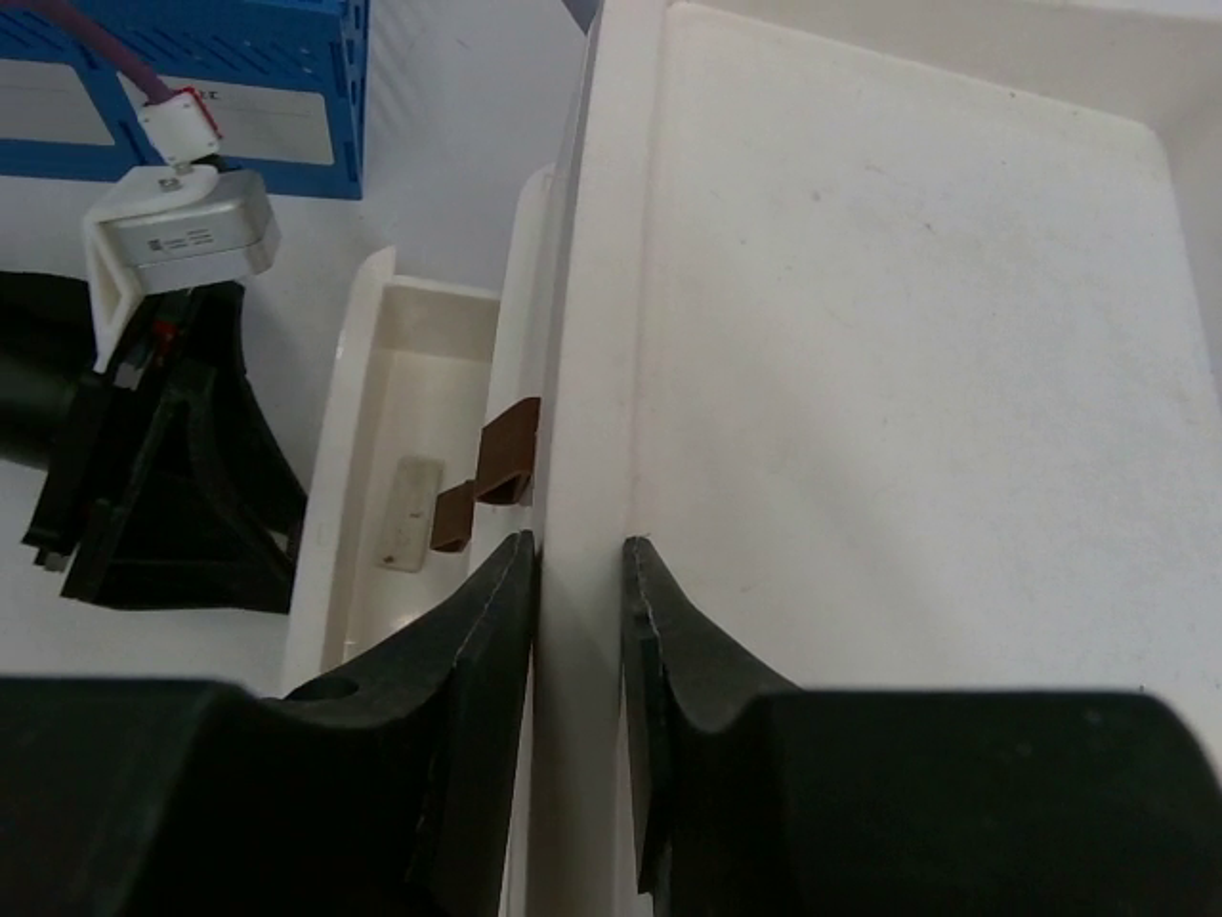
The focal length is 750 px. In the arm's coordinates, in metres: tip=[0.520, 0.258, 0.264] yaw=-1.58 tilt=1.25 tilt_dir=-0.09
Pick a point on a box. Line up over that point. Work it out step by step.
Box: at (917, 383)
Where the gripper would land: (579, 553)
Gap right in the image ~ 0.089 m
Gap up in the image ~ 0.052 m
Image right, in the arm's axes = (cos(yaw), sin(yaw)) = (cos(-1.58), sin(-1.58)) = (-0.009, -1.000)
Image up, in the arm's axes = (-sin(yaw), cos(yaw)) = (1.000, -0.009)
Move = gap right * image right + gap up * image up = 0.089 * (-0.009, -1.000) + 0.052 * (1.000, -0.009) = (0.051, -0.089) m
Goal = tip + move = (0.520, 0.258) + (0.051, -0.089) = (0.571, 0.169) m
Distance to move = sqrt(0.051**2 + (-0.089)**2) = 0.103 m
Already lined up (within 0.02 m)? 0.103 >= 0.02, so no
